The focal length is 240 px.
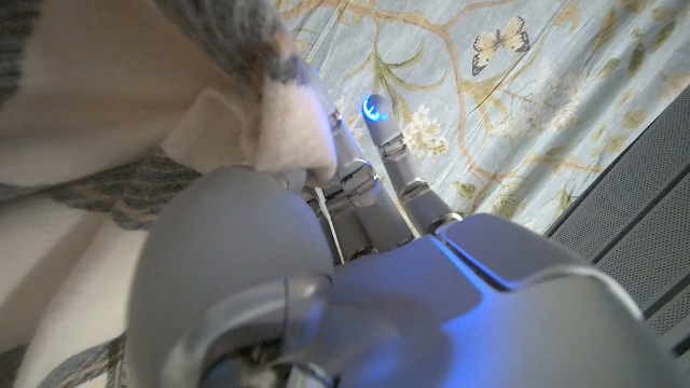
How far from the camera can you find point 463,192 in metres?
0.42

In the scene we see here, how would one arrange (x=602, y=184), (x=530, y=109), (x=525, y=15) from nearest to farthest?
(x=525, y=15)
(x=530, y=109)
(x=602, y=184)

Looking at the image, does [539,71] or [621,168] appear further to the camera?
[621,168]

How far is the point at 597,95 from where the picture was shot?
1.220 feet

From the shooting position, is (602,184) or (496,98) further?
(602,184)

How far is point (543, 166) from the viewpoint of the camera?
41.1 centimetres

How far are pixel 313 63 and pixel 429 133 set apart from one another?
0.661 feet

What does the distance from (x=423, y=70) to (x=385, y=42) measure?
0.216 feet

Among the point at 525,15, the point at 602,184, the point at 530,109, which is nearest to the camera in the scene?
the point at 525,15

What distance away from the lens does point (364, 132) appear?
37.5cm

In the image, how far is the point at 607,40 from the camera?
13.59 inches

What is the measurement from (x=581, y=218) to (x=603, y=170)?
86 mm

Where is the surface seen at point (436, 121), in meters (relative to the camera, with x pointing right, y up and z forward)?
(0.150, 0.113, 0.375)

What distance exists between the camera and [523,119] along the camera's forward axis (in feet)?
1.25

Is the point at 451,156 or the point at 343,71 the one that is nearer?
the point at 343,71

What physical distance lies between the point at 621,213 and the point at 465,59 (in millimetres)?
412

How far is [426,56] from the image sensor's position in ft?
1.12

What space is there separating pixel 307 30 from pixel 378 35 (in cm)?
9.7

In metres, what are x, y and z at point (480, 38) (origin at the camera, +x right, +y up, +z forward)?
(0.197, 0.208, 0.336)

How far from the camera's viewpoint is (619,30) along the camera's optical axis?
34.1cm

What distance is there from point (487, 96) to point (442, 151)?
96 mm

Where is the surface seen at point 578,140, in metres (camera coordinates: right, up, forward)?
(0.395, 0.090, 0.397)

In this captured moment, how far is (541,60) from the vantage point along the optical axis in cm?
35.2
